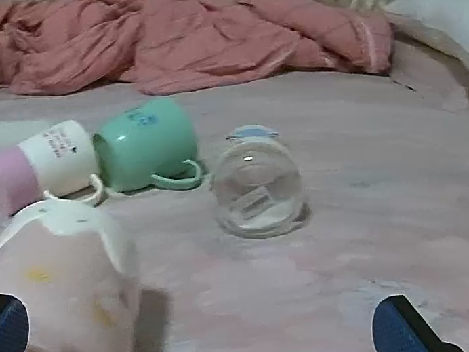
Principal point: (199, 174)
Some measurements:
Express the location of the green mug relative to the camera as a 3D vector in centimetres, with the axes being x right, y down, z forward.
(-5.9, -3.3, 43.2)
